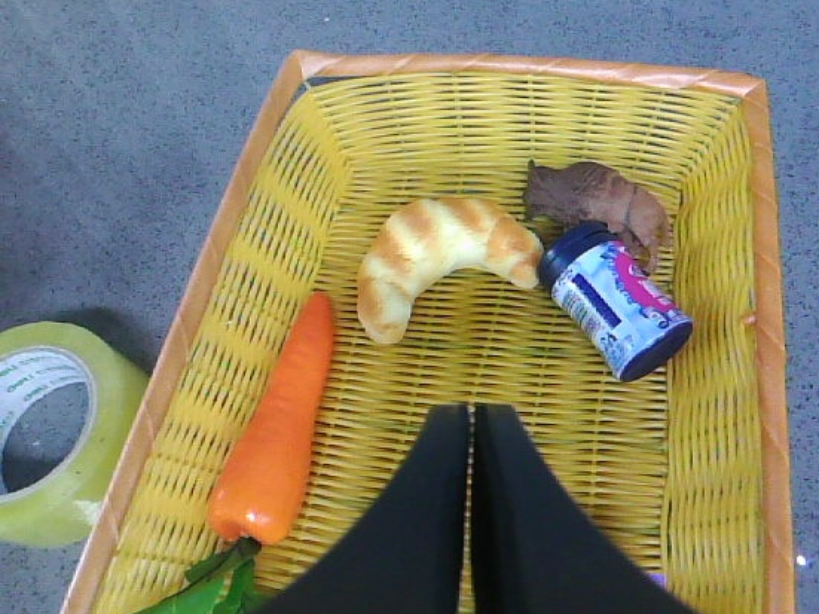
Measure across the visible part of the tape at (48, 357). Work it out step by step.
Physical span ~ 11.4 cm
Opposite edges: (73, 326), (73, 541)
Span in pixels = 541 - 326 = 215 px
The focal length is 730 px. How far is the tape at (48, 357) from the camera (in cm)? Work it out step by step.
Depth = focal length * physical span / span in pixels = 730 * 11.4 / 215 = 38.7 cm
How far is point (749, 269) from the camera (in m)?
0.370
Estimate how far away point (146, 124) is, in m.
0.536
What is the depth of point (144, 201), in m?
0.503
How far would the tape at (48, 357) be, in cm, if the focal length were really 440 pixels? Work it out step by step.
Depth = focal length * physical span / span in pixels = 440 * 11.4 / 215 = 23.3 cm
